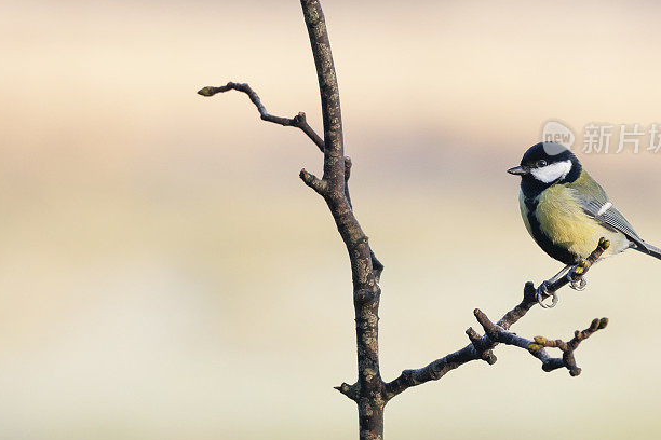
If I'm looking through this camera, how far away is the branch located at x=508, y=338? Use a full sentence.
From the lens, the branch located at x=508, y=338 is about 27.5 inches away.
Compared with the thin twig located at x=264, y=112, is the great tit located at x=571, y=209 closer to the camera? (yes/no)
No.
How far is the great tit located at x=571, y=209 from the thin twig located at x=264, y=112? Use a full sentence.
The real-world distance between the great tit located at x=571, y=209 and the thin twig located at x=264, y=112 is approximately 11.1 inches.
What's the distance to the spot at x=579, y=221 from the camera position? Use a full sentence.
From where the picture was taken, the spot at x=579, y=221 is about 36.3 inches away.
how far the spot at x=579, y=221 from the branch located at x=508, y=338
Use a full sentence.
The straight-line distance between the spot at x=579, y=221 and the branch located at x=508, y=338 is 9.5 inches.
